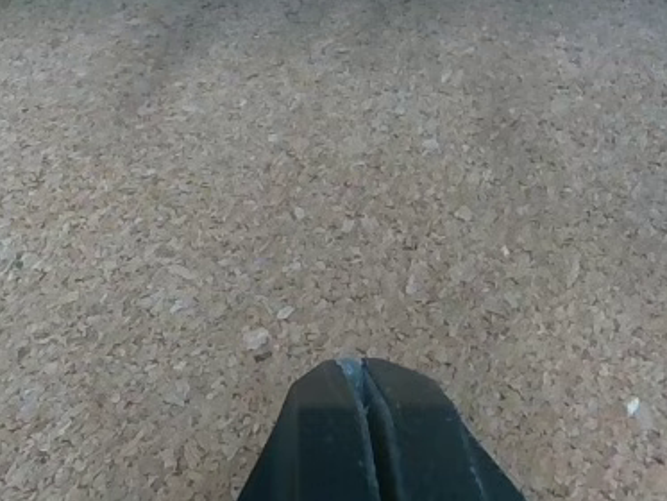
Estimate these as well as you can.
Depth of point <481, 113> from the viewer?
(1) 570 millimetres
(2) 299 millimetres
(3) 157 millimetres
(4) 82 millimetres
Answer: (3) 157 millimetres
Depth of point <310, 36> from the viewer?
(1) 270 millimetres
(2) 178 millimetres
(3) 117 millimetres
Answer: (2) 178 millimetres
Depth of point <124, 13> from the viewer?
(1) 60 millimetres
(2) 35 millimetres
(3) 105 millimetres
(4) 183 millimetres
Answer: (4) 183 millimetres
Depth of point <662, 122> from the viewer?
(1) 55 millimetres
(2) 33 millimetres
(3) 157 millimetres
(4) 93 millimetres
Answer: (3) 157 millimetres
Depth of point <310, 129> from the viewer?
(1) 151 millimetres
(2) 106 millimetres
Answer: (1) 151 millimetres
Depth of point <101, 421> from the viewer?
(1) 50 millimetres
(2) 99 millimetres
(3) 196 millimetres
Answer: (2) 99 millimetres
